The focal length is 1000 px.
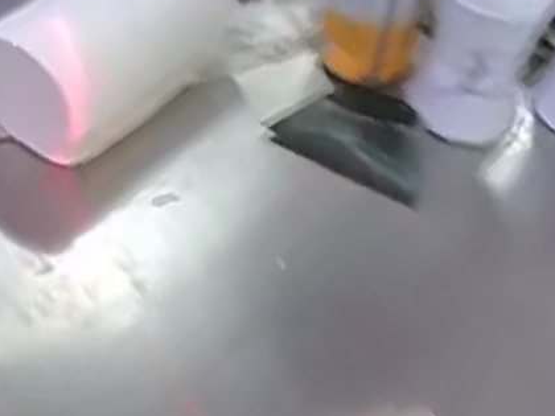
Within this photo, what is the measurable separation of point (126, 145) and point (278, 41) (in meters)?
0.13

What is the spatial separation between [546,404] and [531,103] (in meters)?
0.16

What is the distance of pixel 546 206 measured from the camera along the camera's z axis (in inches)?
21.97

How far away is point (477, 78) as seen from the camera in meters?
0.51

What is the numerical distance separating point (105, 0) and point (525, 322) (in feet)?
0.93

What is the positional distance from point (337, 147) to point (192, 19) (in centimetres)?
10.2

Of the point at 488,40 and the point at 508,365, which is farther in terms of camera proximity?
the point at 508,365

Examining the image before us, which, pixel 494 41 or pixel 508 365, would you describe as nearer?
pixel 494 41

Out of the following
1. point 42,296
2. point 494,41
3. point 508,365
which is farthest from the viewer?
point 508,365

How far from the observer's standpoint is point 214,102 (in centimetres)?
54.5

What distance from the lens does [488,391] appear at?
0.57 metres

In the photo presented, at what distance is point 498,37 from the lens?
19.58 inches

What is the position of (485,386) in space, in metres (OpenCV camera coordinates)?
(0.112, 0.096, 0.576)

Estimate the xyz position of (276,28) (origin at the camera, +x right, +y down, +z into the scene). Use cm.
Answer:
(0.0, -10.8, 60.2)

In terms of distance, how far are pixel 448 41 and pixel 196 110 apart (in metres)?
0.14

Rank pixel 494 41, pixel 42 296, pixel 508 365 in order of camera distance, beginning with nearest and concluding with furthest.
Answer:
pixel 42 296
pixel 494 41
pixel 508 365

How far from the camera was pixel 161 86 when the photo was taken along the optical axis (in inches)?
20.55

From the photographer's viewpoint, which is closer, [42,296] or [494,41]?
[42,296]

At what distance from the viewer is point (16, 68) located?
472 mm

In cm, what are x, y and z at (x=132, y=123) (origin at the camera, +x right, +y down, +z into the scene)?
(-7.4, -4.3, 51.1)

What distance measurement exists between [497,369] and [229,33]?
237 mm

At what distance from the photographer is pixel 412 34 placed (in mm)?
540

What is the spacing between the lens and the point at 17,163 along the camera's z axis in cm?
50.3
